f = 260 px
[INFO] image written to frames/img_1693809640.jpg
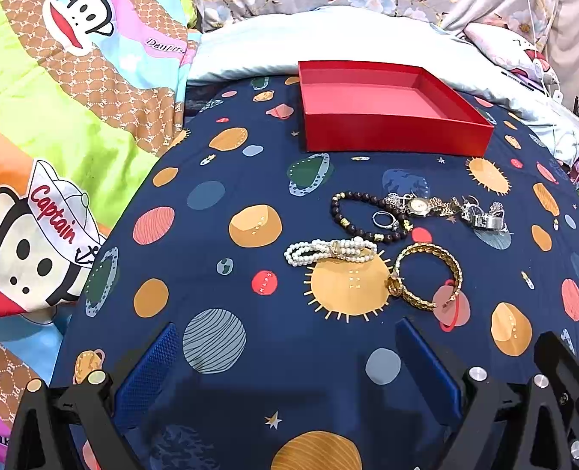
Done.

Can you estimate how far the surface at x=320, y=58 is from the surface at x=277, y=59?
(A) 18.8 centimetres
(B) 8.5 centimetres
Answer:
(B)
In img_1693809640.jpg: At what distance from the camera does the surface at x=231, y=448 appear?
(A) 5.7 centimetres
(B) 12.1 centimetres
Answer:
(B)
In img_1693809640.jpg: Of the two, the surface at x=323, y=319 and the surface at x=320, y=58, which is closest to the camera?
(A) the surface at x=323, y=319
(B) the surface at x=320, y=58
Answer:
(A)
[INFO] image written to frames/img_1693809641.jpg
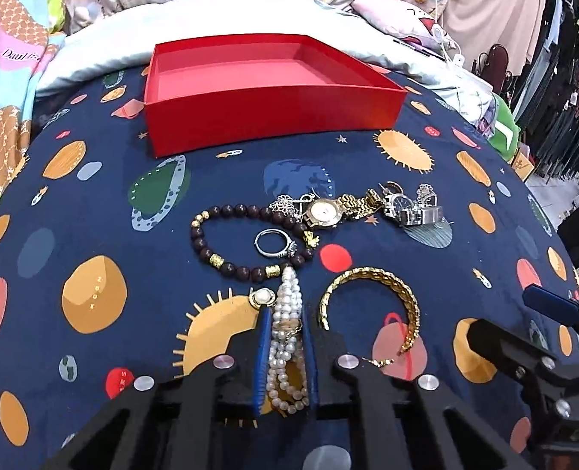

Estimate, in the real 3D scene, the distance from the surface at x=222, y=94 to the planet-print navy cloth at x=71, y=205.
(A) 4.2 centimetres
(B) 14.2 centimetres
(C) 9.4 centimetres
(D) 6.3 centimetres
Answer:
(B)
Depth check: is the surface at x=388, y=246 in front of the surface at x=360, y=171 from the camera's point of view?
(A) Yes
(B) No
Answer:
(A)
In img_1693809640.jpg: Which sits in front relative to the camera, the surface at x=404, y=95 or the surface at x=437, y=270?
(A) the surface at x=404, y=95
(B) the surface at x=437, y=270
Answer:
(B)
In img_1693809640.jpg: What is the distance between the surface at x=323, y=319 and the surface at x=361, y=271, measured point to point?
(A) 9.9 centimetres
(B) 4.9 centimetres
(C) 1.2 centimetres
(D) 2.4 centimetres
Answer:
(B)
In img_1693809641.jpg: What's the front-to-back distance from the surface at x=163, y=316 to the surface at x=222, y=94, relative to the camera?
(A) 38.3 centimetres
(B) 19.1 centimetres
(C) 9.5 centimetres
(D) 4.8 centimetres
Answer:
(D)
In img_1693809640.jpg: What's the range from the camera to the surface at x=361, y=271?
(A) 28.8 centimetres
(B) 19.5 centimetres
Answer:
(B)
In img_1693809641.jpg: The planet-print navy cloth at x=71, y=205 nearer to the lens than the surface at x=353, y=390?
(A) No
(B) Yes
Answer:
(A)
